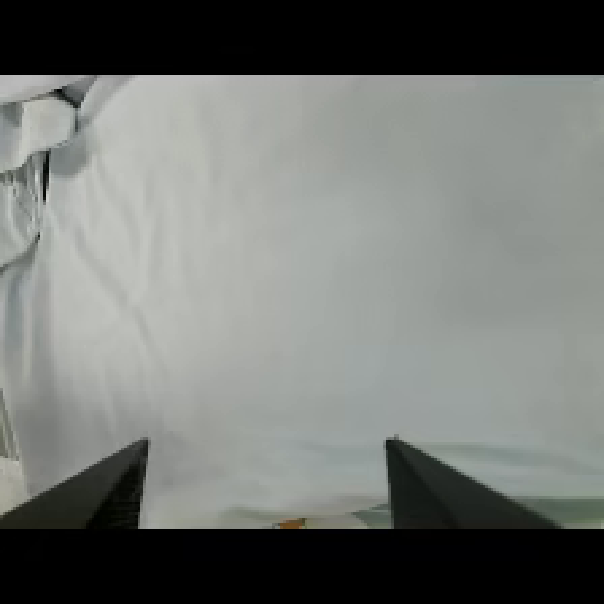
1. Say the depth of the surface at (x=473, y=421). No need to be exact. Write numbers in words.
twenty-five centimetres
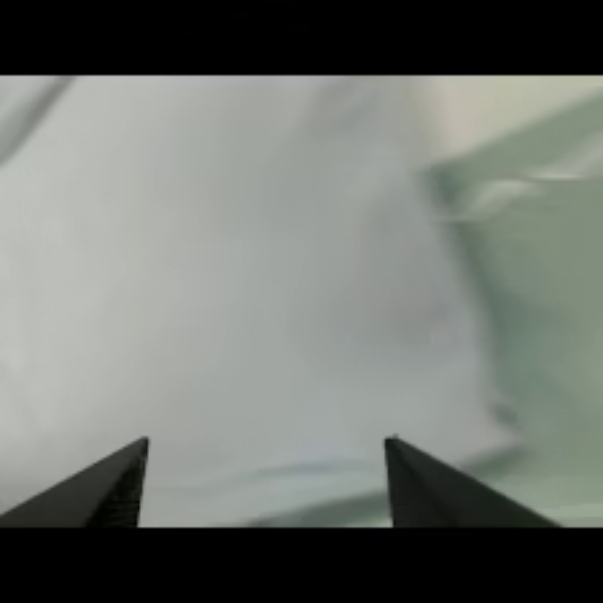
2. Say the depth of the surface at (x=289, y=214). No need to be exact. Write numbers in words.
twenty-eight centimetres
